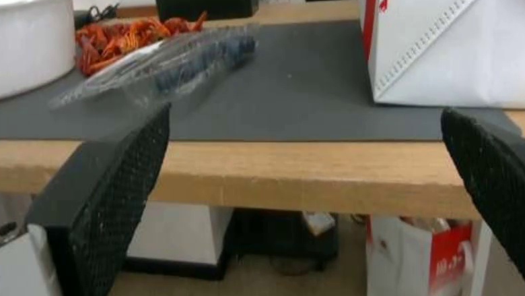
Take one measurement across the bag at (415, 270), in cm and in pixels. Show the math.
True size ≈ 28.2 cm
Edges: (367, 267), (464, 273)
Size in pixels = √((464 - 367)² + (273 - 267)²) = 97 px
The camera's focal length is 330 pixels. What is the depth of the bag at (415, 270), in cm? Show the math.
Depth = focal length × true size / size in pixels = 330 × 28.2 / 97 = 95.9 cm
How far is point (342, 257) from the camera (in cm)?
124.7
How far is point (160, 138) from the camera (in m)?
0.109
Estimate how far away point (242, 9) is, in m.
0.747
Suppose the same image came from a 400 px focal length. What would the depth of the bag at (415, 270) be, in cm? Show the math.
Depth = focal length × true size / size in pixels = 400 × 28.2 / 97 = 116.3 cm
